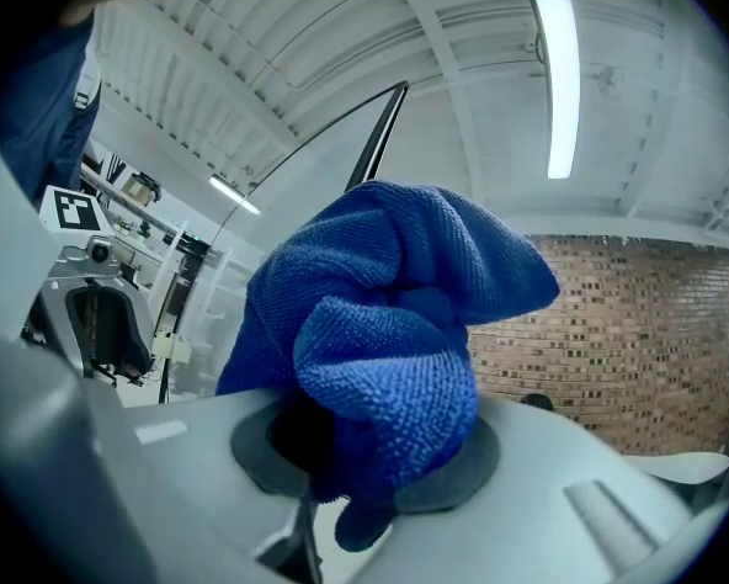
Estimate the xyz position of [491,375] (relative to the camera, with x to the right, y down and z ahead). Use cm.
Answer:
(87.5, 57.9, 108.6)

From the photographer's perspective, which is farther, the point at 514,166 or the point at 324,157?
the point at 324,157

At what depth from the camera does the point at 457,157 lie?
1333 mm

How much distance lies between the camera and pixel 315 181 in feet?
6.383

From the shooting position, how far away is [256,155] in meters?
1.709

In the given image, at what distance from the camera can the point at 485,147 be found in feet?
3.485

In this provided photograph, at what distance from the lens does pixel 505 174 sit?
3.791 feet

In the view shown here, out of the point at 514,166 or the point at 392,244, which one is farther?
the point at 514,166

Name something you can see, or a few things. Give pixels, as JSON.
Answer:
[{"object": "brick wall", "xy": [645, 345]}]

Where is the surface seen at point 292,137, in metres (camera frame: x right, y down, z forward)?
(-0.714, -1.511, 1.454)

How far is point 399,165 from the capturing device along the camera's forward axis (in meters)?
1.564

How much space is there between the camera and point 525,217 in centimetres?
123.2

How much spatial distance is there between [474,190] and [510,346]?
1.232 metres

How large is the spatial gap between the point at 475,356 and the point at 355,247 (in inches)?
57.09

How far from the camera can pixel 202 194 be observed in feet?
7.331

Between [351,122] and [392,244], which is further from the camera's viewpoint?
[351,122]

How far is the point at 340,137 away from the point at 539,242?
195.7 centimetres

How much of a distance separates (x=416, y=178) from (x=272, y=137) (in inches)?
56.92
